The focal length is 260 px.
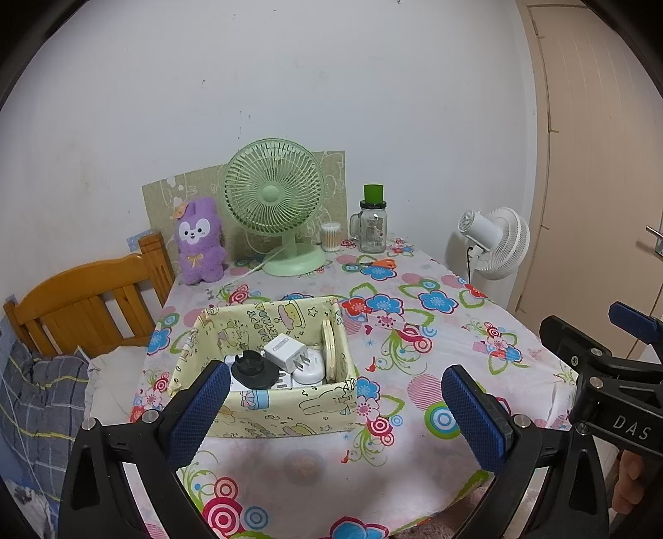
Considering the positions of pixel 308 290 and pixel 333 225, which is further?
pixel 333 225

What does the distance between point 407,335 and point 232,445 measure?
31.2cm

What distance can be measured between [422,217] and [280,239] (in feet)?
1.68

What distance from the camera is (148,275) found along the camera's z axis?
598 mm

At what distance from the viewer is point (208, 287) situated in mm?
590

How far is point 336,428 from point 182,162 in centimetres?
70.3

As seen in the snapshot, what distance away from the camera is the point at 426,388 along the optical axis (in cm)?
31.7

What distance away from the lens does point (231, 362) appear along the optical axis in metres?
0.36

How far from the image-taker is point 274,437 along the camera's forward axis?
26.0 cm

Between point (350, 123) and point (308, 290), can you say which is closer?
point (308, 290)

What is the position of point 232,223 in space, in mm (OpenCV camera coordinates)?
(-290, -188, 668)

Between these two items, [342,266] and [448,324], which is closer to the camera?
[448,324]

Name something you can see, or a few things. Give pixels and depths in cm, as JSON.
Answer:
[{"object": "black disc", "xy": [254, 367], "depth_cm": 30.4}, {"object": "box", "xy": [265, 409], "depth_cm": 21.8}, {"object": "charger", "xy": [286, 351], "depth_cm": 32.0}, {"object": "table", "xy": [414, 469], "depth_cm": 22.0}]

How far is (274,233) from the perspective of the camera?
1.804ft

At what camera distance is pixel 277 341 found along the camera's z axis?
0.34m

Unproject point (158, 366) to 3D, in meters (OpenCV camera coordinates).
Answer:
(-0.308, 0.135, 0.356)

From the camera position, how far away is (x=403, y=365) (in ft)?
1.17

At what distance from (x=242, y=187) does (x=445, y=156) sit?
2.364ft
